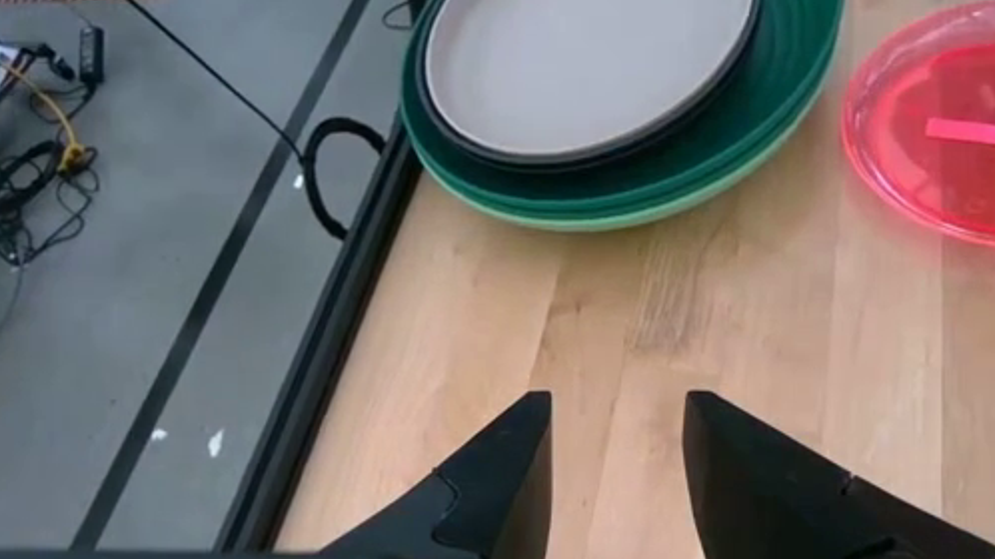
Moving straight along its axis, the tool tip reaches the level of the frosted white plate at (588, 42) after 30.6 centimeters.
